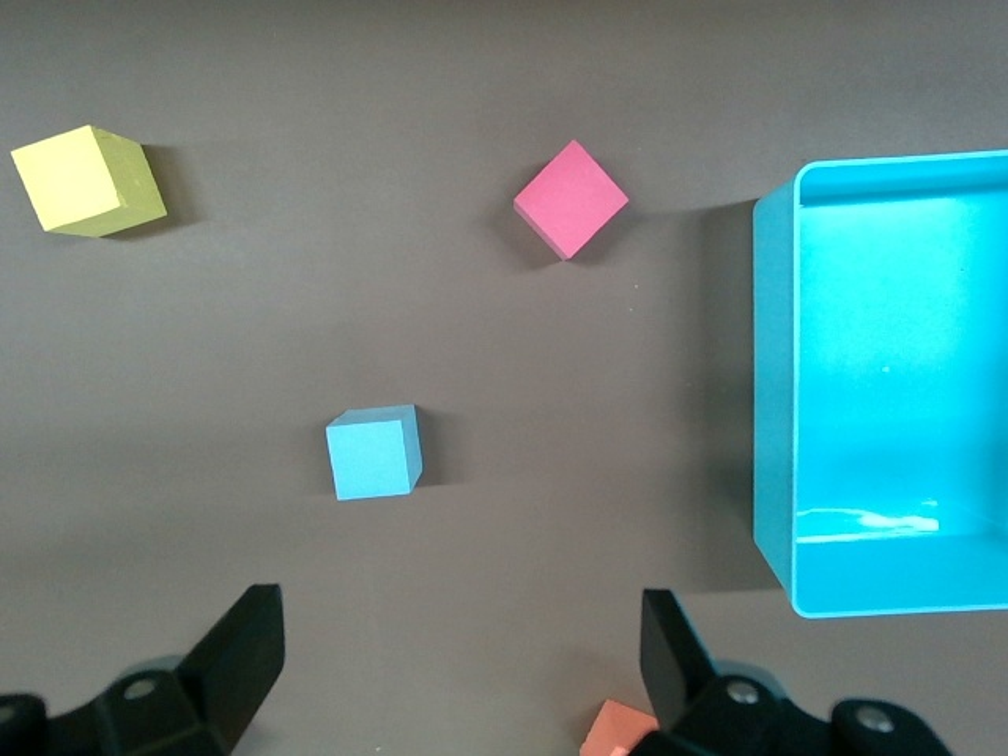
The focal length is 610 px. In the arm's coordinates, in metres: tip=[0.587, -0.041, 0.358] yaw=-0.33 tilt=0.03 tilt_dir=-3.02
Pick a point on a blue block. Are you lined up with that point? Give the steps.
Blue block: at (375, 457)
Spot straight below the gripper: (503, 395)
Offset right in the image ≈ -0.097 m
Offset up in the image ≈ -0.037 m
Image right, in the arm's axes = (cos(yaw), sin(yaw)) = (cos(-0.33), sin(-0.33)) = (0.946, -0.324)
Image up, in the arm's axes = (-sin(yaw), cos(yaw)) = (0.324, 0.946)
Move = offset right × image right + offset up × image up = -0.097 × (0.946, -0.324) + (-0.037) × (0.324, 0.946) = (-0.104, -0.004) m
Goal = tip + move = (0.587, -0.041) + (-0.104, -0.004) = (0.483, -0.045) m
Length of the move = √((-0.104)² + (-0.004)²) = 0.104 m
Lined up (within 0.02 m)? 0.104 ≥ 0.02, so no
